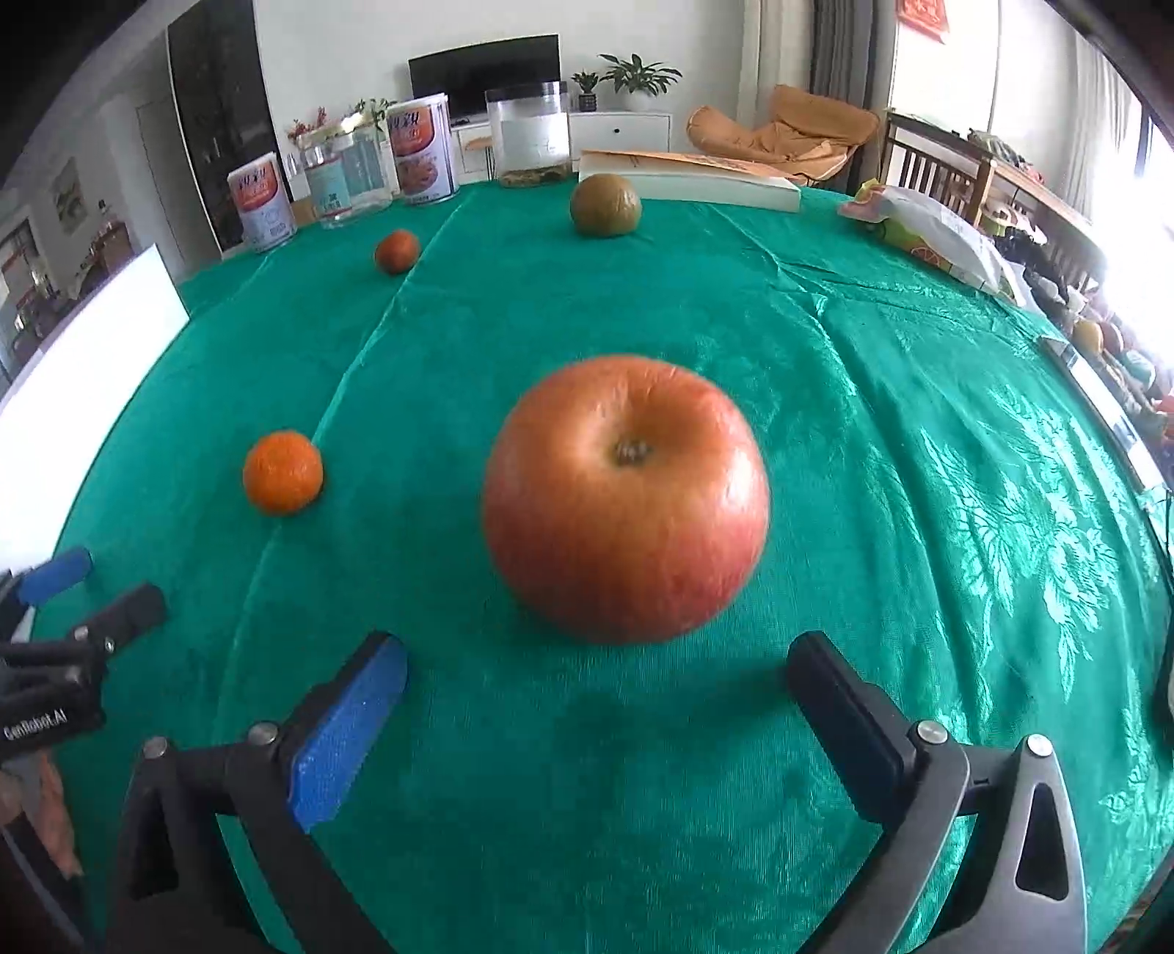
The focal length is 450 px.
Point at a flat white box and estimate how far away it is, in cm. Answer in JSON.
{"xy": [690, 180], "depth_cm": 31.9}
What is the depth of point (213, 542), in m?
0.138
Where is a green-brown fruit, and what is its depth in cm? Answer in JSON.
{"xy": [606, 204], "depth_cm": 25.0}
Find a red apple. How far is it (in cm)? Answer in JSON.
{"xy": [626, 500], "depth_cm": 8.4}
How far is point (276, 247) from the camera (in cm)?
37.0
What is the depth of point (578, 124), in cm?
186.6
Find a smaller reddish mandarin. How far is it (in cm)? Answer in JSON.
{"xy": [397, 252], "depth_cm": 24.5}
